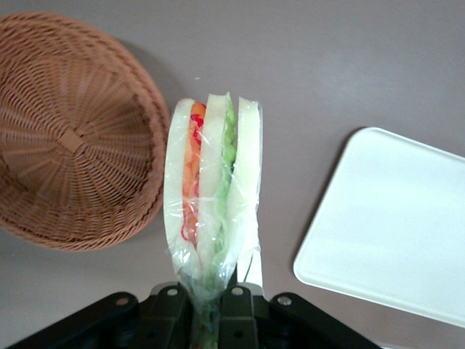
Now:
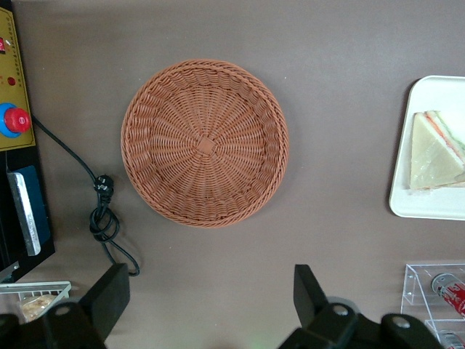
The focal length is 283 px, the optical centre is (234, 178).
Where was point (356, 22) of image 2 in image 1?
[304, 30]
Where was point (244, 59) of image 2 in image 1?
[145, 38]
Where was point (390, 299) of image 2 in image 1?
out of view
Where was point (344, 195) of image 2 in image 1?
hidden
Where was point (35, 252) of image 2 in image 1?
out of view
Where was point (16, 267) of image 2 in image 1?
out of view
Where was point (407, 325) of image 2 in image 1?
on the gripper
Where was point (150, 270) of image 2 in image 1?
out of view
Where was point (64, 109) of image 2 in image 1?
out of view
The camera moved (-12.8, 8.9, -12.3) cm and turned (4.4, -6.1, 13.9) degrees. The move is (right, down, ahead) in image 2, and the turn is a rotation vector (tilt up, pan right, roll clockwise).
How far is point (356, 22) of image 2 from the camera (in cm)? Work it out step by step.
Match in image 1: (304, 30)
Lens distortion: small
With the camera's turn undone = (304, 30) rotated by (-4.4, 6.1, -13.9) degrees = (298, 38)
Shift in x = 298 - 356 = -58 px
Pixels from centre = 298 - 234 = 64 px
Depth = (focal length * move right - pixels from centre * move ahead) / shift = (283 * (-12.8) - 64 * (-12.3)) / (-58) = (-3622.4 - (-787.2)) / (-58) = -2835.2 / (-58) = 48.9 cm
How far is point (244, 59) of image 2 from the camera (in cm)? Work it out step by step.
Match in image 1: (145, 38)
Lens distortion: small
With the camera's turn undone = (145, 38) rotated by (-4.4, 6.1, -13.9) degrees = (153, 88)
Shift in x = 153 - 244 = -91 px
Pixels from centre = 153 - 234 = -81 px
Depth = (focal length * move right - pixels from centre * move ahead) / shift = (283 * (-12.8) - (-81) * (-12.3)) / (-91) = (-3622.4 - 996.3) / (-91) = -4618.7 / (-91) = 50.8 cm
